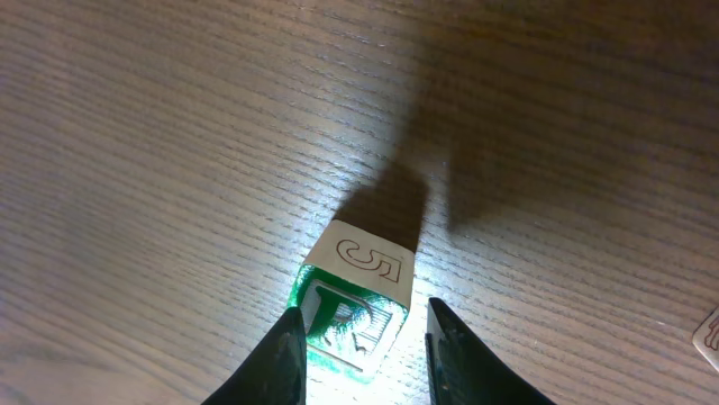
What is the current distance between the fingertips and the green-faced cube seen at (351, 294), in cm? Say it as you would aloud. One centimetre
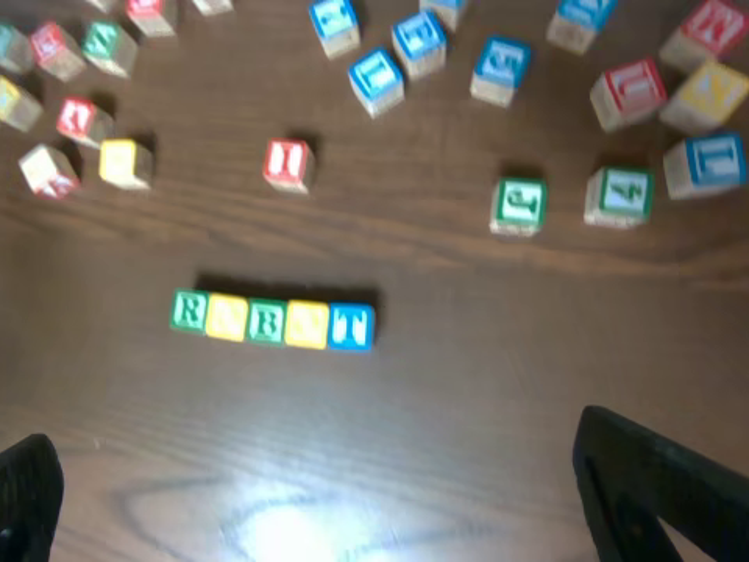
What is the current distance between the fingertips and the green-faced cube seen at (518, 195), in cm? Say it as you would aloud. Thirty centimetres
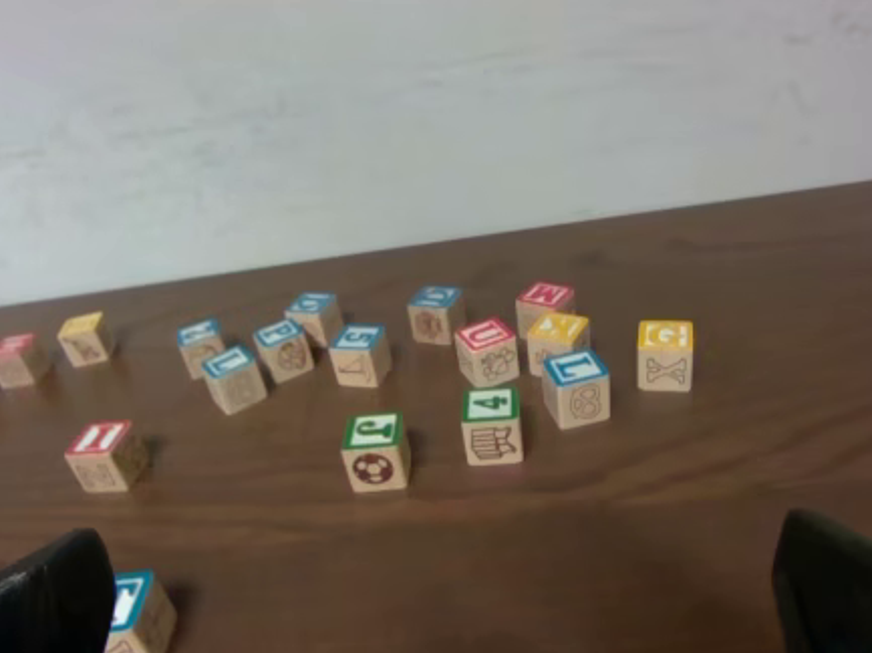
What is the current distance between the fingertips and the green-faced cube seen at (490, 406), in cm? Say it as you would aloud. Twenty-six centimetres
